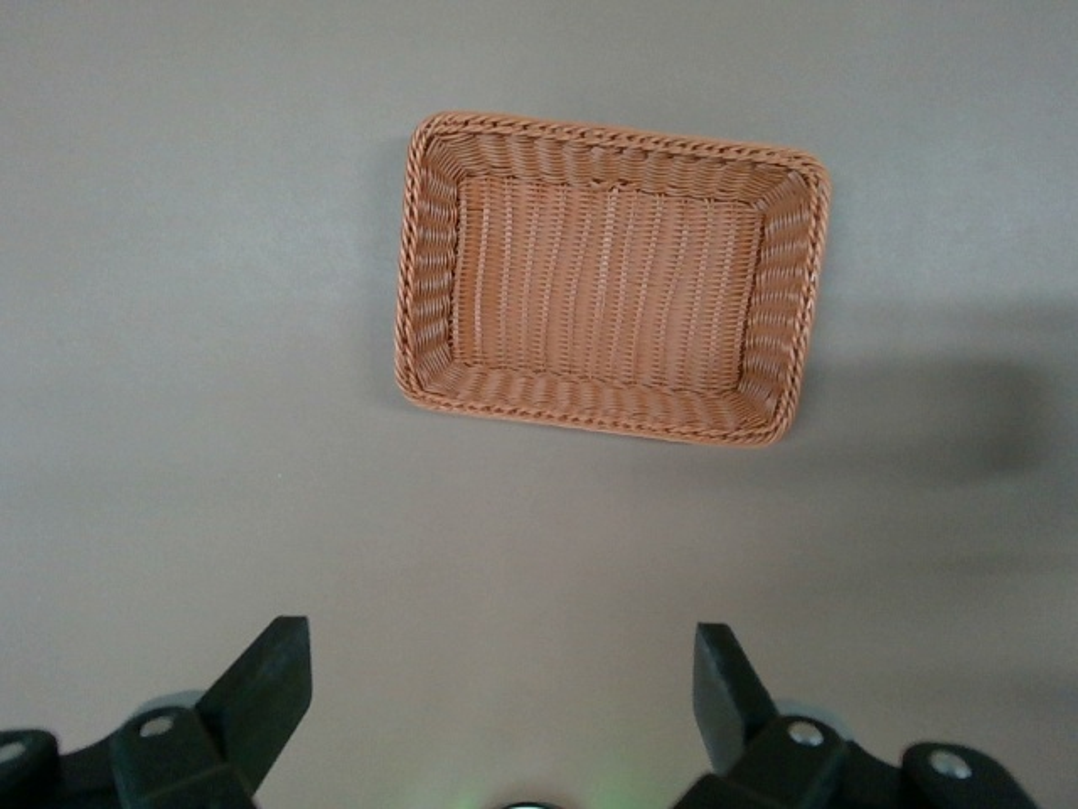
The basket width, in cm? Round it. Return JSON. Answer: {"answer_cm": 34}
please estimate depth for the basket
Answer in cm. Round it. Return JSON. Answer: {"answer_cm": 60}
